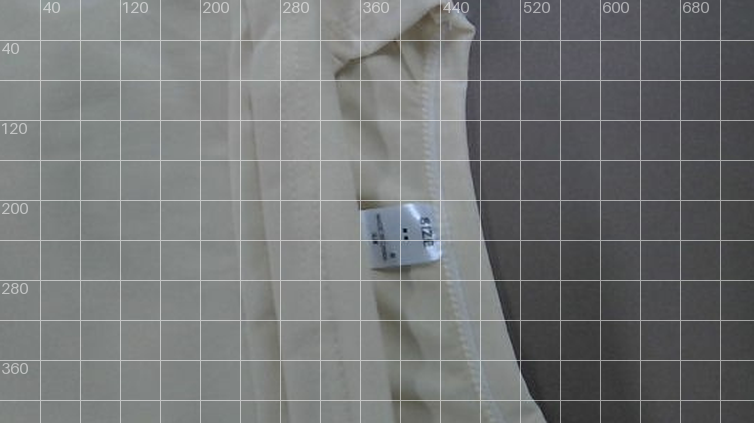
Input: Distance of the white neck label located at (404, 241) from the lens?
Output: about 22.3 cm
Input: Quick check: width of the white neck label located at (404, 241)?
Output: about 2.3 cm
